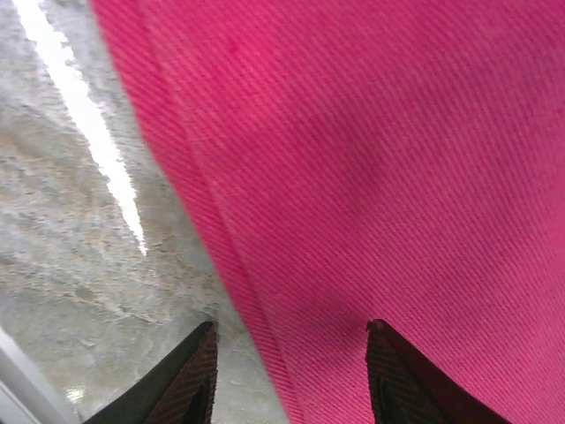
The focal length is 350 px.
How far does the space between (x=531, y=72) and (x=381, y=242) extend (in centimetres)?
5.2

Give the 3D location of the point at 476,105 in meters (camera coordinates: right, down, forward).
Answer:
(0.044, -0.025, 0.079)

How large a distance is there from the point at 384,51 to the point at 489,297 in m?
0.08

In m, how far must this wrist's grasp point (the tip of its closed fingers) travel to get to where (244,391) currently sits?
0.03

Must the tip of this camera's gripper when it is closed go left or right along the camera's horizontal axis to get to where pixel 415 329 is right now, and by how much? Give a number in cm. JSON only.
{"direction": "right", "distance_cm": 3.7}

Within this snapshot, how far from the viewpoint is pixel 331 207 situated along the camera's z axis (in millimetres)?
86

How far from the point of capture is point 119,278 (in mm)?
87

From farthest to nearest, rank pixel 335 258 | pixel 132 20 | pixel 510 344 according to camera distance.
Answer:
pixel 510 344 > pixel 335 258 > pixel 132 20

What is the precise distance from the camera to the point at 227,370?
4.14 inches

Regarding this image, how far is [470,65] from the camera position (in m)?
0.08

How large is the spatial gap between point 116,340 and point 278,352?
46 millimetres

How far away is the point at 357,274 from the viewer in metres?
0.10

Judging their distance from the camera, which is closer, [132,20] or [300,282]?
[132,20]

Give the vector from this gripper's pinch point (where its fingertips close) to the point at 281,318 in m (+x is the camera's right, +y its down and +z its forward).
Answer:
(-0.003, -0.005, 0.003)

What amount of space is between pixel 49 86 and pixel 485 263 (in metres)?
0.11

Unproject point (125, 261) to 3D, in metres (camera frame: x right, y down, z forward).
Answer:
(-0.040, 0.012, 0.085)

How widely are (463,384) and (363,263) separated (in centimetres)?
6.4

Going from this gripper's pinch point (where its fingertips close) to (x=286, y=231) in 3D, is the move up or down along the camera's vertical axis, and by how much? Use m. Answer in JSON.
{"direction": "up", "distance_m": 0.030}

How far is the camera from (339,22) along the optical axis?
0.230ft

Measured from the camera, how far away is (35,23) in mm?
63

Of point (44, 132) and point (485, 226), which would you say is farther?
point (485, 226)

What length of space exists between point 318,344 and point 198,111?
7.3 centimetres

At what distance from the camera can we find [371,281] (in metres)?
0.10

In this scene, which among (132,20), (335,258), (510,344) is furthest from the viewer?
(510,344)

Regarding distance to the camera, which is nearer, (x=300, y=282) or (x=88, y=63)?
(x=88, y=63)

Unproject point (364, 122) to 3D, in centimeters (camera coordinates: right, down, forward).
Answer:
(1.8, -2.0, 7.8)

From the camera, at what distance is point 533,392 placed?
12.4 cm
